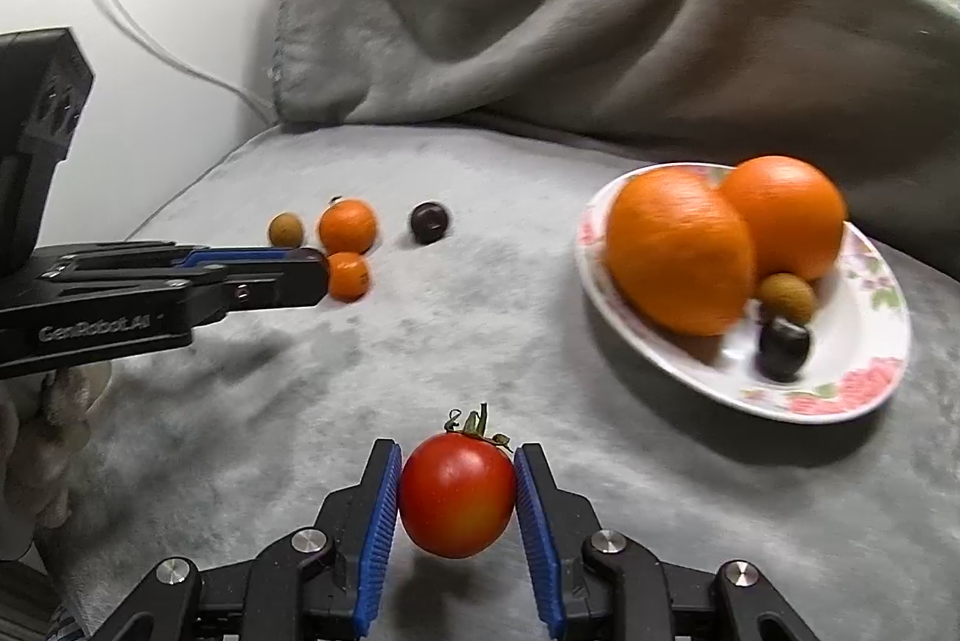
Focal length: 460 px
For a two-finger grasp, how wide is the red tomato? In centimetres, please. approx. 2.9cm
Now find how far the grey blanket-covered backrest at (654, 29) is from the red tomato at (457, 488). In centimetres, please. approx. 29.7cm
